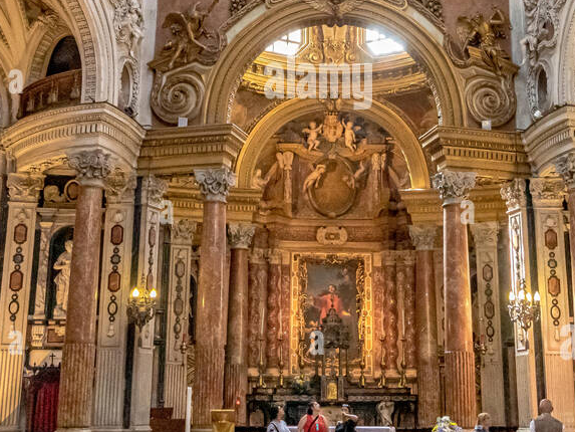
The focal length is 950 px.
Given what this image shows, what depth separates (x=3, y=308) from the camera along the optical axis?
729 inches

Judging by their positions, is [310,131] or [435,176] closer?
[435,176]

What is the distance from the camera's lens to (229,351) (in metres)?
23.9

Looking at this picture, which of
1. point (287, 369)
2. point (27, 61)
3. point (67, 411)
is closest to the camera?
point (67, 411)

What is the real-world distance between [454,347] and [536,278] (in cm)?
193

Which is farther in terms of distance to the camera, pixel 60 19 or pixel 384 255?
pixel 384 255

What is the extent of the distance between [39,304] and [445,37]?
365 inches

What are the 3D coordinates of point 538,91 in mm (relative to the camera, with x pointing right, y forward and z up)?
(4517, 16902, 2228)

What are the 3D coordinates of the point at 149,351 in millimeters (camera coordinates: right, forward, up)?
(-2476, 17504, -2397)

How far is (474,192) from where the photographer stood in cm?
1986

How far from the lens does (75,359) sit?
15.9m

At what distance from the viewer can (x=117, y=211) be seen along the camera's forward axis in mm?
17389

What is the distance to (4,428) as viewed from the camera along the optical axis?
58.2 ft

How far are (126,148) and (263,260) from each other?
30.0ft

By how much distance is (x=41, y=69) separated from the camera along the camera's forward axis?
60.5 feet

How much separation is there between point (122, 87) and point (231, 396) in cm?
874

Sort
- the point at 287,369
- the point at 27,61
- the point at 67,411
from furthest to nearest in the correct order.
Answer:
the point at 287,369
the point at 27,61
the point at 67,411

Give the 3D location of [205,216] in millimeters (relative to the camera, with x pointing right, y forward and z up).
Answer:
(-1534, 17992, 6)

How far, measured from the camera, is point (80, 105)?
16394 mm

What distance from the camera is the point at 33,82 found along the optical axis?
1824 cm

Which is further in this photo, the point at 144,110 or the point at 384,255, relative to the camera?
the point at 384,255

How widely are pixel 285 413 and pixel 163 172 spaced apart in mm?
8385

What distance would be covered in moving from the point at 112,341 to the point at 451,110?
24.0ft
